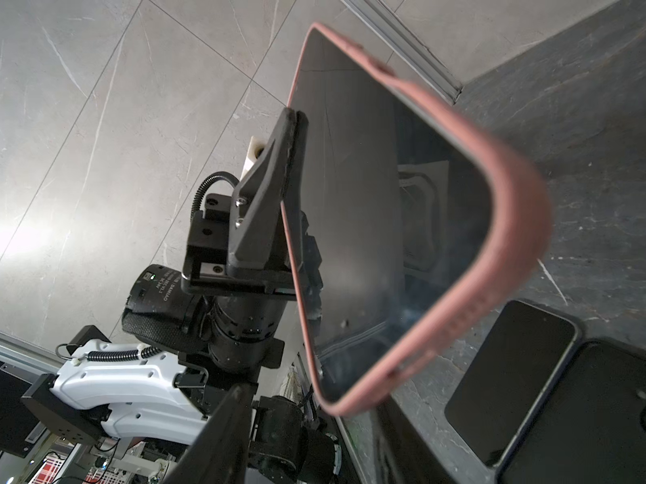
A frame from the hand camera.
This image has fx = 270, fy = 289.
Is the black phone case at [590, 439] on the left or right of the gripper as seen in the photo?
Right.
What's the approach distance from the fingertips to the black phone case at [590, 439]?
Looks like 5.9cm.
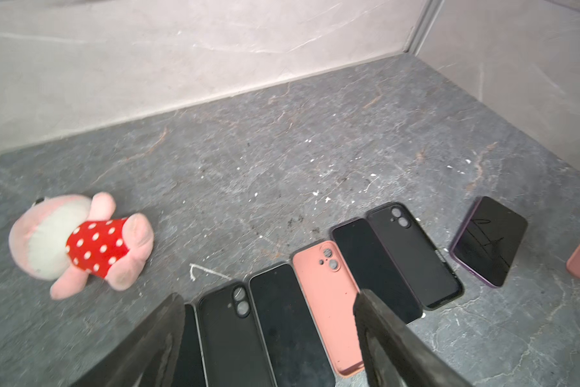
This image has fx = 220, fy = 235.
Is the dark glossy phone at [370, 263] on the left or right of the gripper as seen in the photo?
Right.
What's the approach distance from the fingertips to the phone case at [329, 286]?
Looks like 15.7cm.
